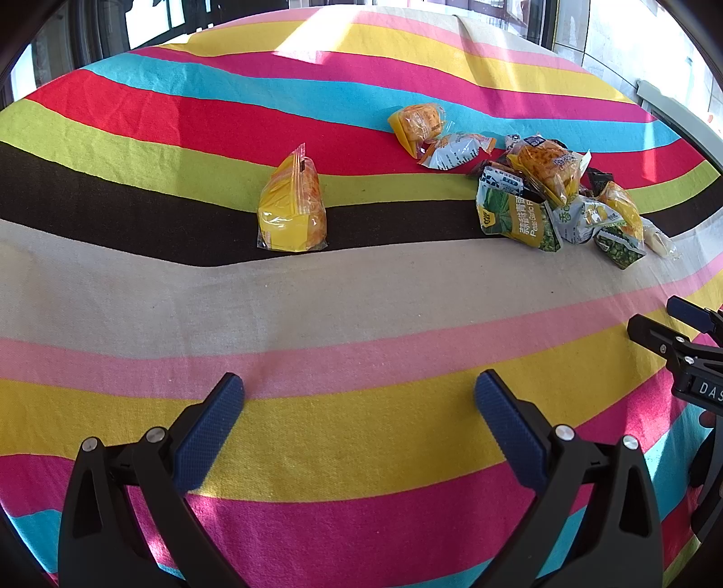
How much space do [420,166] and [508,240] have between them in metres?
0.106

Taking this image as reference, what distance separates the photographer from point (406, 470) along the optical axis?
0.301 feet

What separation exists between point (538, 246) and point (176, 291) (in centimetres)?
23.1

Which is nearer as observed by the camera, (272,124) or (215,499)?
(215,499)

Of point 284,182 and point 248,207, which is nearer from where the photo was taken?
point 284,182

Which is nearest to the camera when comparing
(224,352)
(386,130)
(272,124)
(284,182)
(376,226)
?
(224,352)

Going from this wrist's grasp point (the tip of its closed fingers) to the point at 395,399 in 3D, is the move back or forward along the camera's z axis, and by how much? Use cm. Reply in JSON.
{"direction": "back", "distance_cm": 2.1}

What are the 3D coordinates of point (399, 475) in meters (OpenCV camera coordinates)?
(0.015, 0.068, 0.091)

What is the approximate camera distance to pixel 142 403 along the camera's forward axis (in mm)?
102

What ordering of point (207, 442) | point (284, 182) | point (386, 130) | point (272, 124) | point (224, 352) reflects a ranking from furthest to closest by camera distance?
point (386, 130) → point (272, 124) → point (284, 182) → point (224, 352) → point (207, 442)

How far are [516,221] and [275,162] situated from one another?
0.590 feet

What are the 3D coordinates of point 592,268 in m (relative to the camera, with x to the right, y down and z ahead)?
(0.176, -0.022, 0.156)

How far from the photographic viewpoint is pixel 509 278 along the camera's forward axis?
149 mm

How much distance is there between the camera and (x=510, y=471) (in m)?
0.087

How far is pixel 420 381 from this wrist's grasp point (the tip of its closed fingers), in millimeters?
31

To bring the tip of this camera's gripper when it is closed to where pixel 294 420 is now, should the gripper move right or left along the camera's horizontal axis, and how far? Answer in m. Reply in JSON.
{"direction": "left", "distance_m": 0.027}

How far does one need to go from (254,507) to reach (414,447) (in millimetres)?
69

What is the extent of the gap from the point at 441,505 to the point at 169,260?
18.9 cm

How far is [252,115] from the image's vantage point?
0.626 ft

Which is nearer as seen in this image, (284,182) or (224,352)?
(224,352)

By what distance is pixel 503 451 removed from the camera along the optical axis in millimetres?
77

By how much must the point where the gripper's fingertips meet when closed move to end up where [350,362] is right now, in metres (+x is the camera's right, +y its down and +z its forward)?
(-0.004, -0.006, -0.010)

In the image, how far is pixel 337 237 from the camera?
0.168 m

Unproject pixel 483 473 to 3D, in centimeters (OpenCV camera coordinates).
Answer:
(5.0, 7.2, 8.8)

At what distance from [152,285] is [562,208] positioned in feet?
0.921

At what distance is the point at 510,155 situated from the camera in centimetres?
20.1

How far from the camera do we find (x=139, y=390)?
10.5cm
